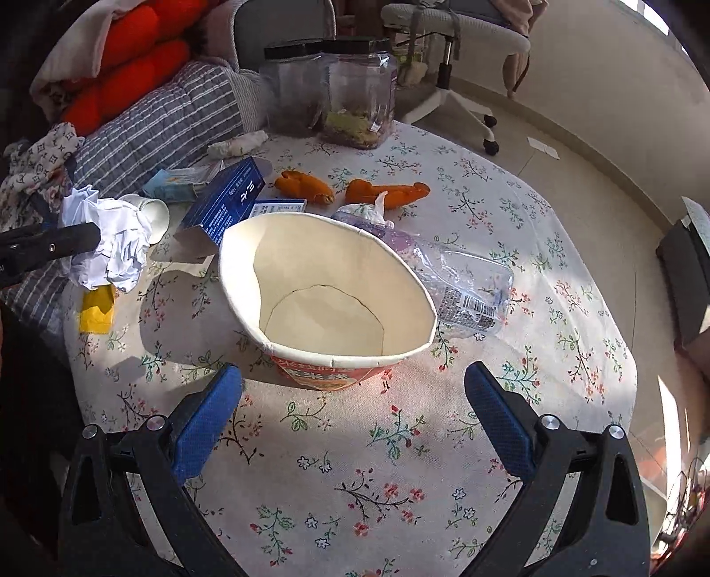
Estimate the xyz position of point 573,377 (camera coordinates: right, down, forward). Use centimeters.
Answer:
(19.8, 8.0, 18.1)

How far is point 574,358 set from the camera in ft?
0.63

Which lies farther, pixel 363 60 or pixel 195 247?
pixel 363 60

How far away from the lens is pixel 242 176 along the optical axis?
0.24 metres

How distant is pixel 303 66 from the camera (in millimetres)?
283

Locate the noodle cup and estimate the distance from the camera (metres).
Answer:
(329,284), 0.227 metres

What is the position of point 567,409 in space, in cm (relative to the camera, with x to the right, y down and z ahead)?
(18.1, 10.2, 16.4)

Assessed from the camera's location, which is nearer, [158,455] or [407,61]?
[158,455]

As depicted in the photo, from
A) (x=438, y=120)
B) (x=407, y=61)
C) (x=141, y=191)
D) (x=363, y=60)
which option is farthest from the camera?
(x=407, y=61)

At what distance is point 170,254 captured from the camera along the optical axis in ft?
0.83

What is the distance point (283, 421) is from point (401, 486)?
95mm

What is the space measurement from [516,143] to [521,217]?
1.01 meters

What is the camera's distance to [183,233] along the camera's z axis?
0.21 meters

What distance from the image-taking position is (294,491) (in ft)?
0.49

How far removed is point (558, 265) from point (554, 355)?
0.14 meters

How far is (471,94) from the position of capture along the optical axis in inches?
49.42

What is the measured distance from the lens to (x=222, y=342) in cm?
20.7

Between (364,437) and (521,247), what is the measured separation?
25.2 centimetres
